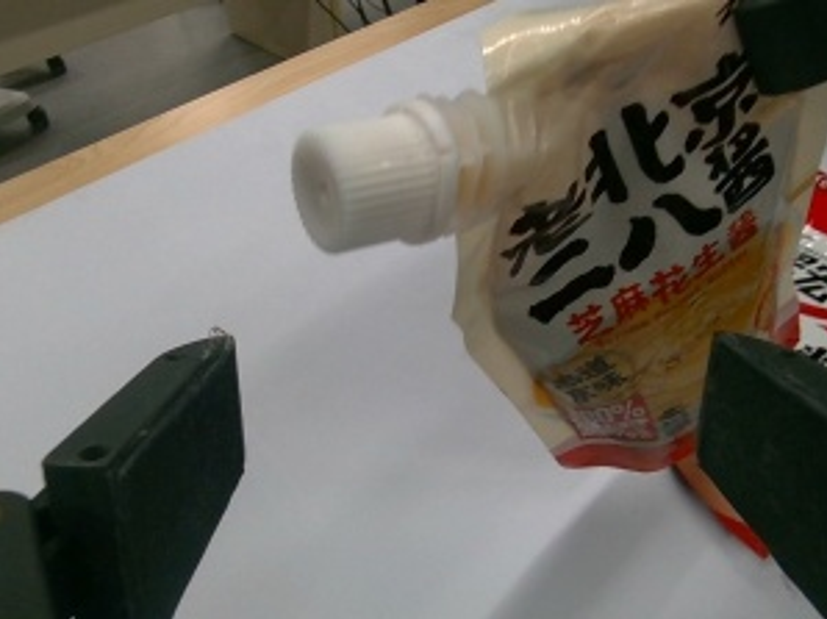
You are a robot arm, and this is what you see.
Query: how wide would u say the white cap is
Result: 0.016 m
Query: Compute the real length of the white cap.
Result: 0.024 m
